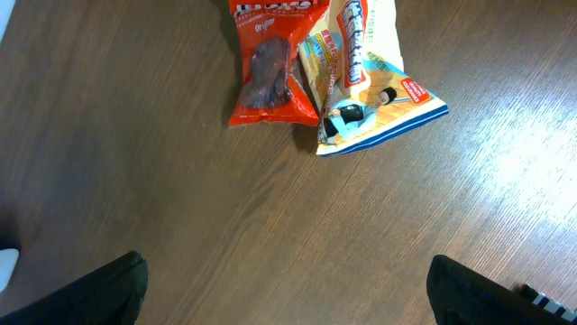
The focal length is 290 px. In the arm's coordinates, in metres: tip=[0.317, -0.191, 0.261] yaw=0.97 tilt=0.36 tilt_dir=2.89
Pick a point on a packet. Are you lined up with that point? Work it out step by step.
Packet: at (375, 104)
Spot straight below the gripper: (315, 171)
Gap right in the image ≈ 0.061 m
Gap up in the image ≈ 0.074 m
Image right, in the arm's axes = (cos(yaw), sin(yaw)) = (cos(0.97), sin(0.97)) = (0.565, 0.825)
Image up, in the arm's axes = (-sin(yaw), cos(yaw)) = (-0.825, 0.565)
Move = gap right · image right + gap up · image up = 0.061 · (0.565, 0.825) + 0.074 · (-0.825, 0.565) = (-0.027, 0.092) m
New position = tip + move = (0.317, -0.191) + (-0.027, 0.092) = (0.290, -0.099) m
Length of the move = √((-0.027)² + 0.092²) = 0.096 m
Lined up (within 0.02 m)? 0.096 ≥ 0.02, so no
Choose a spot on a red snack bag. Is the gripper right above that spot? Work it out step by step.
Red snack bag: at (275, 23)
Spot straight below the gripper: (315, 171)
Gap right in the image ≈ -0.039 m
Gap up in the image ≈ 0.155 m
Image right, in the arm's axes = (cos(yaw), sin(yaw)) = (cos(0.97), sin(0.97)) = (0.565, 0.825)
Image up, in the arm's axes = (-sin(yaw), cos(yaw)) = (-0.825, 0.565)
Move = gap right · image right + gap up · image up = -0.039 · (0.565, 0.825) + 0.155 · (-0.825, 0.565) = (-0.150, 0.055) m
New position = tip + move = (0.317, -0.191) + (-0.150, 0.055) = (0.167, -0.136) m
Length of the move = √((-0.150)² + 0.055²) = 0.160 m
Lined up (within 0.02 m)? 0.160 ≥ 0.02, so no
